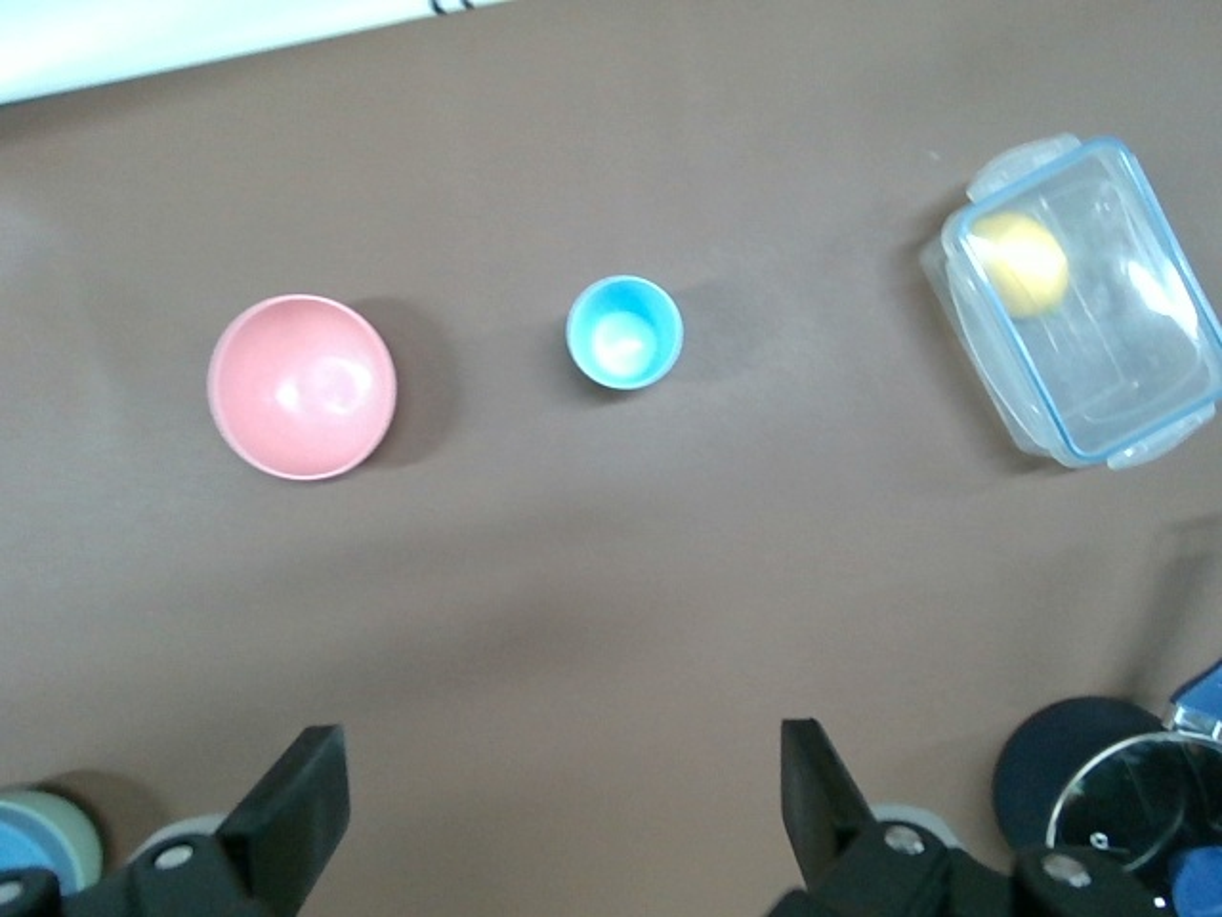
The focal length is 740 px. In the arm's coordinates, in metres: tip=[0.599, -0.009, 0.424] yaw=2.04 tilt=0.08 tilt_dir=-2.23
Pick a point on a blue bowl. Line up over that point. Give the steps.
Blue bowl: at (625, 325)
Spot straight below the gripper: (615, 511)
Gap right in the picture ≈ 0.010 m
Gap up in the picture ≈ 0.145 m
Picture right, in the arm's axes = (cos(yaw), sin(yaw)) = (cos(2.04), sin(2.04)) = (-0.452, 0.892)
Picture up, in the arm's axes = (-sin(yaw), cos(yaw)) = (-0.892, -0.452)
Move = gap right · picture right + gap up · picture up = 0.010 · (-0.452, 0.892) + 0.145 · (-0.892, -0.452) = (-0.134, -0.057) m
Target = tip + move = (0.599, -0.009) + (-0.134, -0.057) = (0.465, -0.066) m
Length of the move = √((-0.134)² + (-0.057)²) = 0.146 m
Already lined up (within 0.02 m)? 0.146 ≥ 0.02, so no
